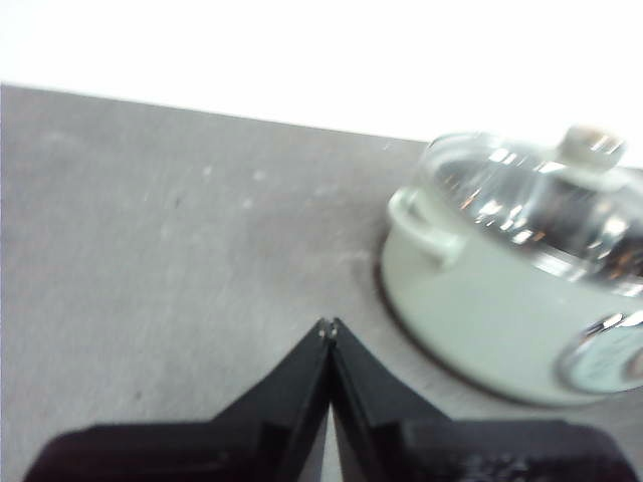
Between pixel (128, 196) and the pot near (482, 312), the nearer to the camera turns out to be the pot near (482, 312).
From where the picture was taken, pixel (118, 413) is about 303 mm away.
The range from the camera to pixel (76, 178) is 510 mm.
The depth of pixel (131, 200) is 498 mm.
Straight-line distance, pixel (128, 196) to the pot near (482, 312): 387 mm.
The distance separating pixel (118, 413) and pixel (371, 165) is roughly 496 mm.
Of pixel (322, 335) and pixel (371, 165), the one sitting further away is pixel (371, 165).
